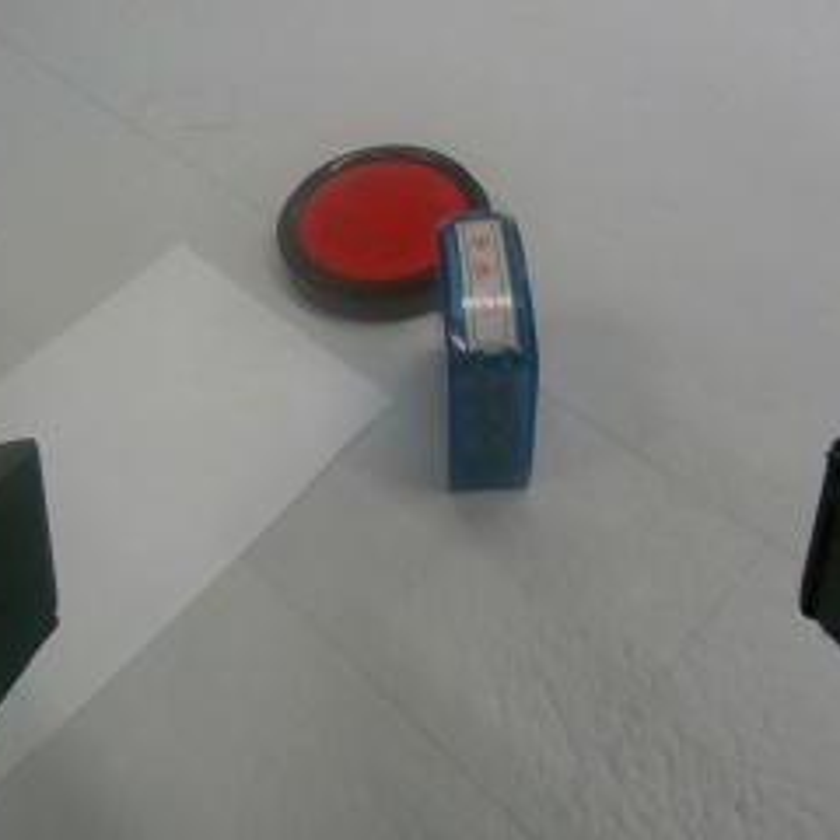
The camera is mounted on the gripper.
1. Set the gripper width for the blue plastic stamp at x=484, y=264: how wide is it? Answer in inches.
0.7 in
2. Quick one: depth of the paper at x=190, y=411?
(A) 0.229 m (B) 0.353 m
(A)
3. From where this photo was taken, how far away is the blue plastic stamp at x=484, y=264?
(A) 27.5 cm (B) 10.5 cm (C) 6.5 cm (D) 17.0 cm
(D)
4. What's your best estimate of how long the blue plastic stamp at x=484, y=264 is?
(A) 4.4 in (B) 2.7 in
(B)
